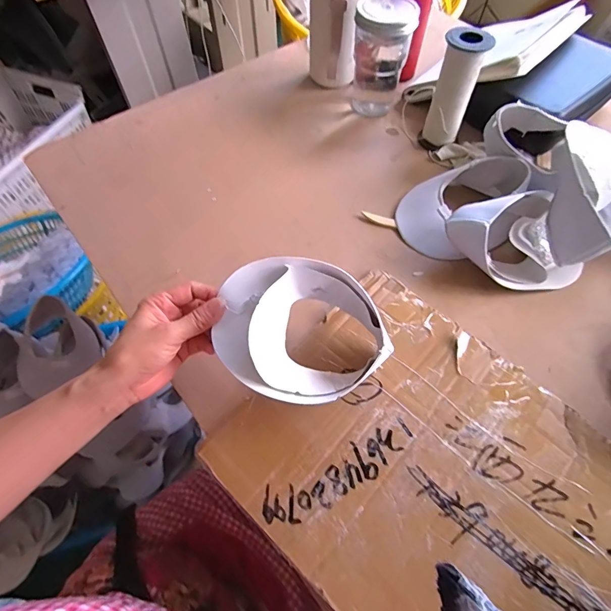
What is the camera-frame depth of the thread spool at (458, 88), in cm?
52.9
